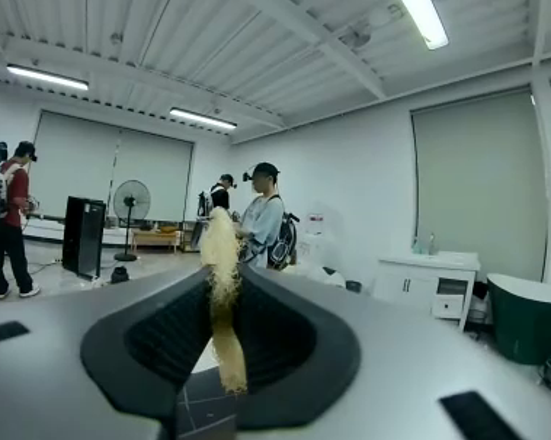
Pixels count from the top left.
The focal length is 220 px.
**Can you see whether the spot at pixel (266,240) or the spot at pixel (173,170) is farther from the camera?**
the spot at pixel (173,170)

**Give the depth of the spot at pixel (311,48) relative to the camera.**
6.1ft

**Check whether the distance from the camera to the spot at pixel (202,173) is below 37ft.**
yep

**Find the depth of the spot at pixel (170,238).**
14.7ft

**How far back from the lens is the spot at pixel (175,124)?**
14.1ft

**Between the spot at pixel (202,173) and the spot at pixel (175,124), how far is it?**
4.4ft

